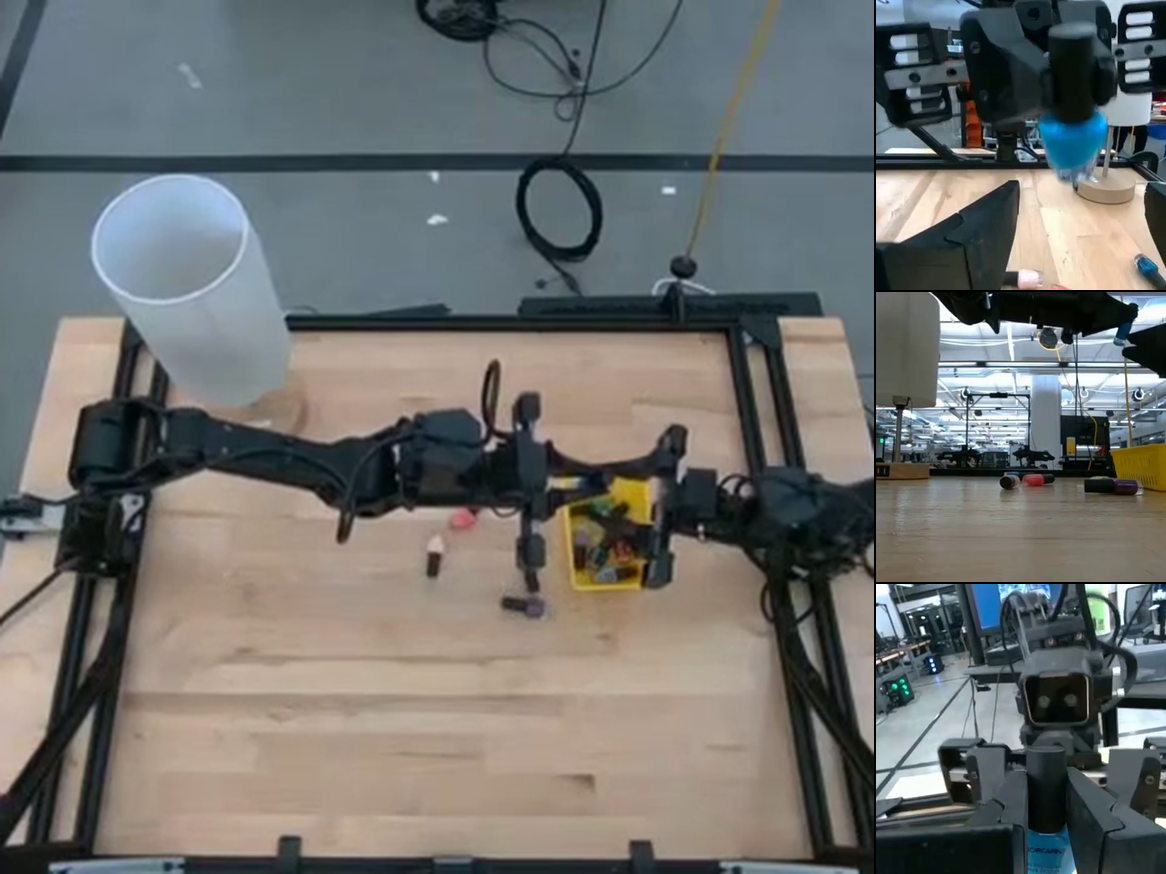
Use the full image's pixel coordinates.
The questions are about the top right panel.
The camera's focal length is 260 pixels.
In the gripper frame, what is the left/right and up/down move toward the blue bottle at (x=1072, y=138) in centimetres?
0.4 cm to the left; 2.6 cm up.
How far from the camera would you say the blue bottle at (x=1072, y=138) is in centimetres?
9.2 cm.
